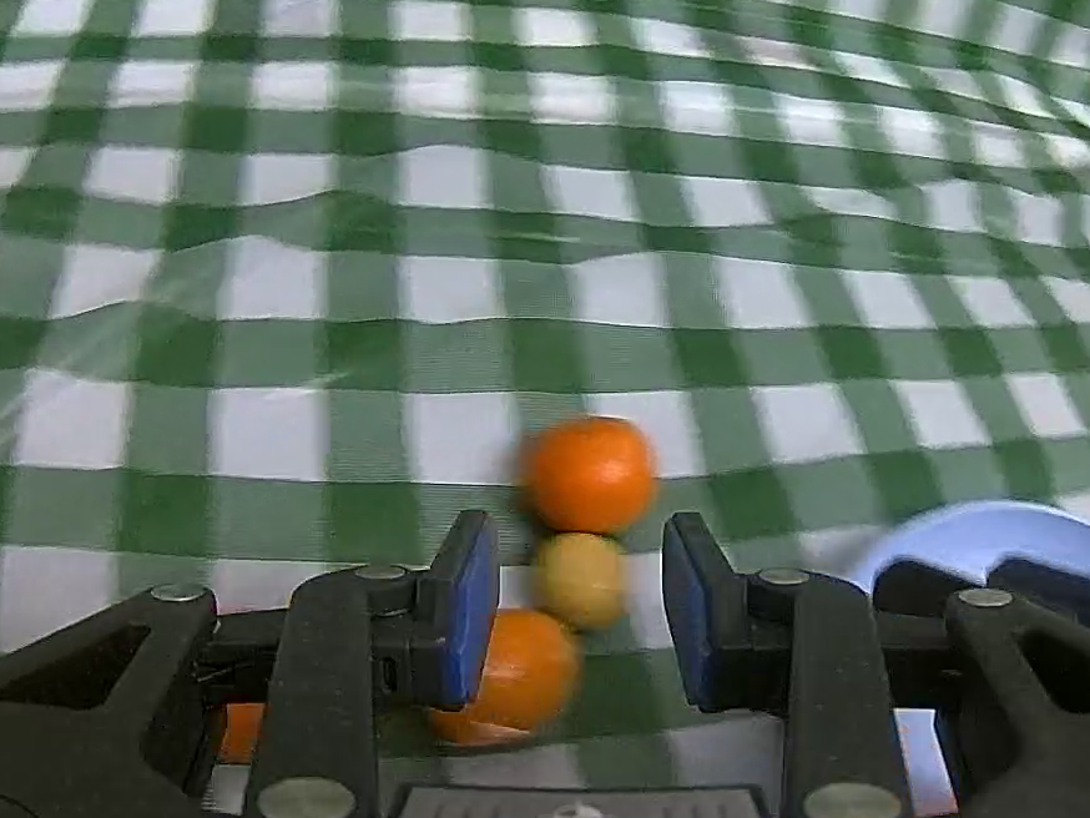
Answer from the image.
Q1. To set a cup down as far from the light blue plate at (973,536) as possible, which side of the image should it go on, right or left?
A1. left

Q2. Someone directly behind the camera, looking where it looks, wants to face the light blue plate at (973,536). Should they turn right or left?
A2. right

